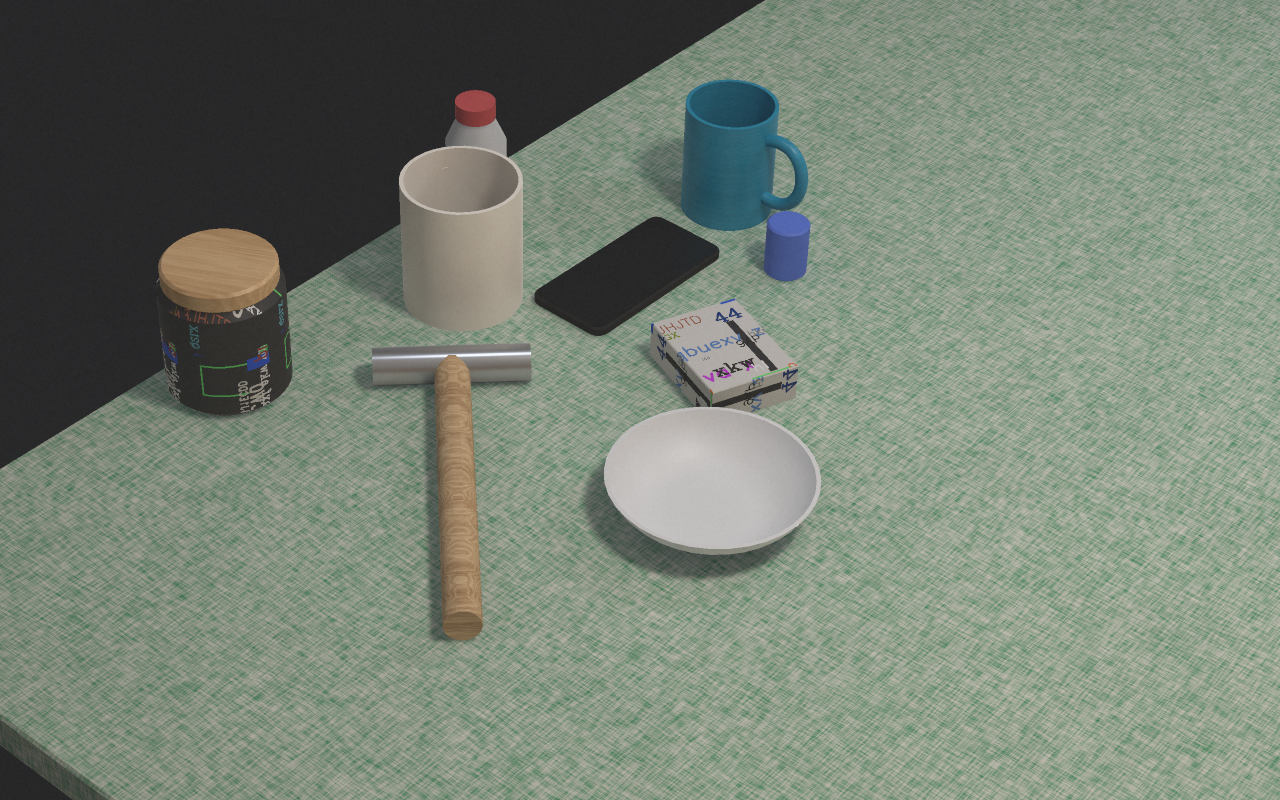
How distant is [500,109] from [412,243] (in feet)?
5.223

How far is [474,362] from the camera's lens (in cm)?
167.0

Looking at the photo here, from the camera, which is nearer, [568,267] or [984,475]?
[984,475]

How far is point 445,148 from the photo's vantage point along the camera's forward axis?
1734mm

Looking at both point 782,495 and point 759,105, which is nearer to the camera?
point 782,495

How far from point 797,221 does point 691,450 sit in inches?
9.55

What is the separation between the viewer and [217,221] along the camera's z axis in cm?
304.4

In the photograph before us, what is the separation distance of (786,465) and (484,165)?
1.083 feet

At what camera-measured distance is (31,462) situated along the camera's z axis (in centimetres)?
160.8

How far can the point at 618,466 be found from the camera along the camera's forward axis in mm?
1588

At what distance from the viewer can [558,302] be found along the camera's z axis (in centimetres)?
175.1

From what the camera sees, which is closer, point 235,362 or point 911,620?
point 911,620

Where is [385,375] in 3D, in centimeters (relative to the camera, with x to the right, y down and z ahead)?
(-17.6, -1.7, 166.7)

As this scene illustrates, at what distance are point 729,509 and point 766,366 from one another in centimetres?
12.7

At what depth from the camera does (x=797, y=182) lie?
70.99 inches

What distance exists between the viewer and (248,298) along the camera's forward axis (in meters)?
1.596

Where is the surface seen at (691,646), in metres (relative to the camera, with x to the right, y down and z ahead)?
(0.032, 0.153, 1.492)
